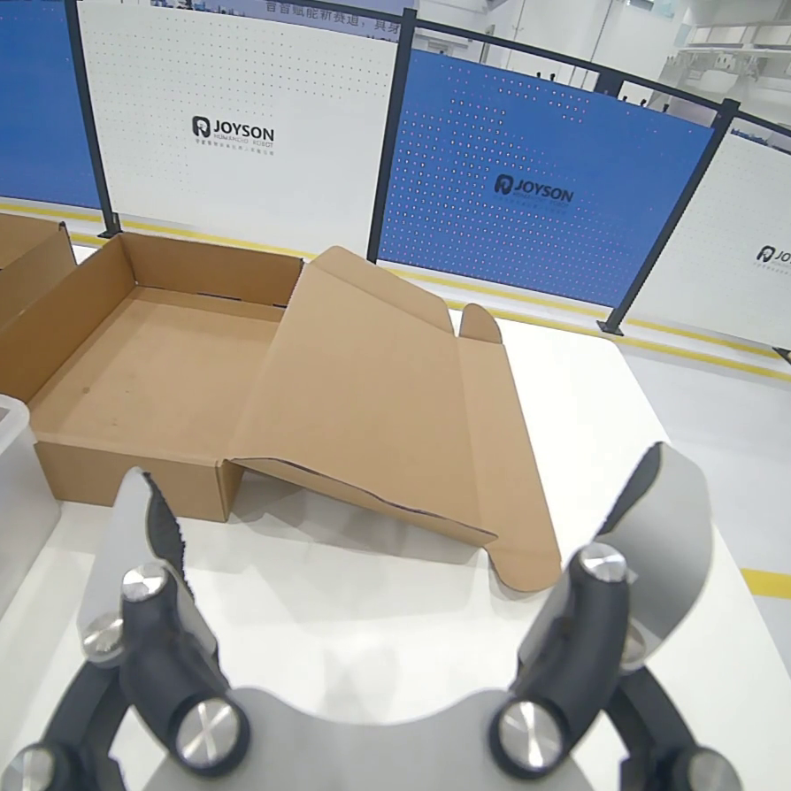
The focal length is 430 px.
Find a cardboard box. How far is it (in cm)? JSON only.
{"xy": [168, 358], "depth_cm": 42.7}
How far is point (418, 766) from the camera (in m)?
0.05
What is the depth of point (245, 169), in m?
2.11
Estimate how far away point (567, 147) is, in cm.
190.5
